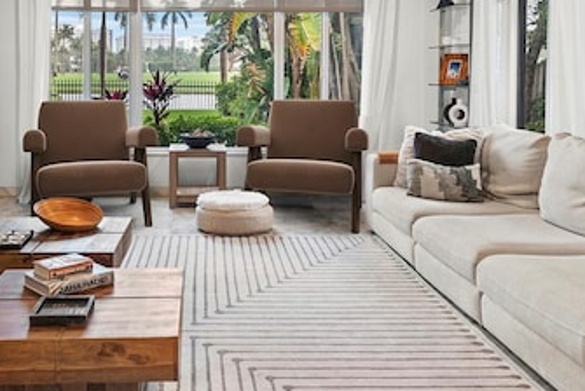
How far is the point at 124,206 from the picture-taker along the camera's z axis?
6.60 meters

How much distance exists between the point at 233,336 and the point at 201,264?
1.28 m

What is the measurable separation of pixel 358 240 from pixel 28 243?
97.2 inches

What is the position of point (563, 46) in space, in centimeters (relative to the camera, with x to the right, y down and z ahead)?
(158, -89, 478)

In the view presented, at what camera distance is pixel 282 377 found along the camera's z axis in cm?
288

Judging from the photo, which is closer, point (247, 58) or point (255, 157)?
point (255, 157)

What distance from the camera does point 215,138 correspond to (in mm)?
7240

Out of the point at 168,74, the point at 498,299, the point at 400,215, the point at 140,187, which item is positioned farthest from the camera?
the point at 168,74

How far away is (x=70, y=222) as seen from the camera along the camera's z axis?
3805 mm

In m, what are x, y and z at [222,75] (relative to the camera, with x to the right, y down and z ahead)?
(-0.67, -1.15, 7.48)

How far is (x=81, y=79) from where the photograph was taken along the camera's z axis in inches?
283

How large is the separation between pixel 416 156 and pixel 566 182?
129 cm

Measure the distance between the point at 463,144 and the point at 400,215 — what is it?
2.14 feet

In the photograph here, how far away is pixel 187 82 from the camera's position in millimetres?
7419

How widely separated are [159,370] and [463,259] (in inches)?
64.7

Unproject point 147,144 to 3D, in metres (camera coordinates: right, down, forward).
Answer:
(-1.10, -0.39, 5.90)

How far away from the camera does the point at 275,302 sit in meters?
3.83

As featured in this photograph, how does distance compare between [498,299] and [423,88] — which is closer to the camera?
[498,299]

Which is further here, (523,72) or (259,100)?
(259,100)

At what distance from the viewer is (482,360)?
316 centimetres

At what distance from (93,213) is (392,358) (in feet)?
5.61

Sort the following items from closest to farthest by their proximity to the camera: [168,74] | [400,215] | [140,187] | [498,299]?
1. [498,299]
2. [400,215]
3. [140,187]
4. [168,74]

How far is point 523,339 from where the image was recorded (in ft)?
9.96
